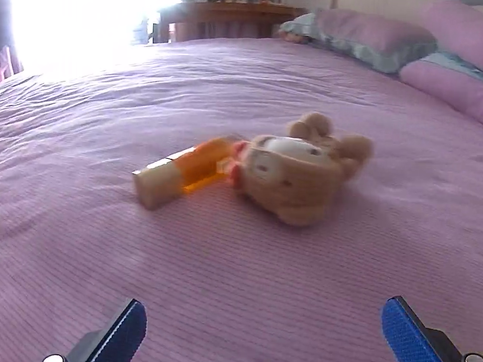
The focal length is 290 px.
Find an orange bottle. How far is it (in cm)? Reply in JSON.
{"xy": [189, 170], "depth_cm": 24.9}
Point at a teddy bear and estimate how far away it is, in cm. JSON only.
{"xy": [292, 176], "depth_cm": 21.3}
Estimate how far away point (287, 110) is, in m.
0.47
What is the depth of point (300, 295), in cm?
18.6
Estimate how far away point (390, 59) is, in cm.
90.5
